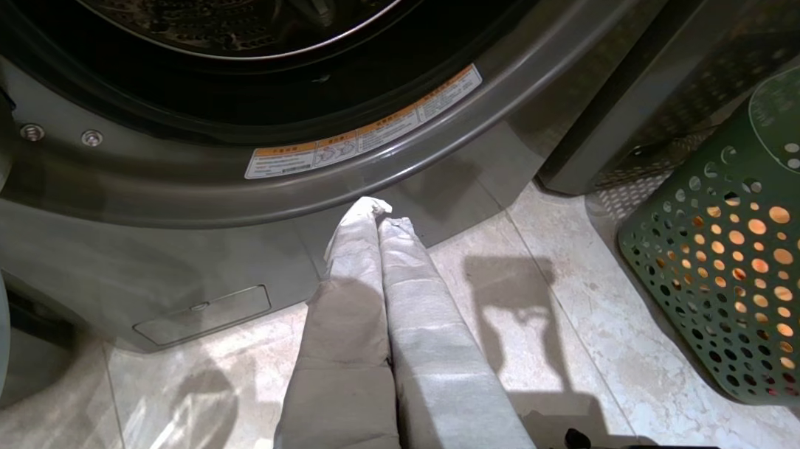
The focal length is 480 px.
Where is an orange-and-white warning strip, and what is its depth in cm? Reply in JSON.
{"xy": [361, 140], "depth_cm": 46.5}
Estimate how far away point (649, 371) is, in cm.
70.8
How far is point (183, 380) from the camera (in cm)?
67.7
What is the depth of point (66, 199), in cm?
33.9
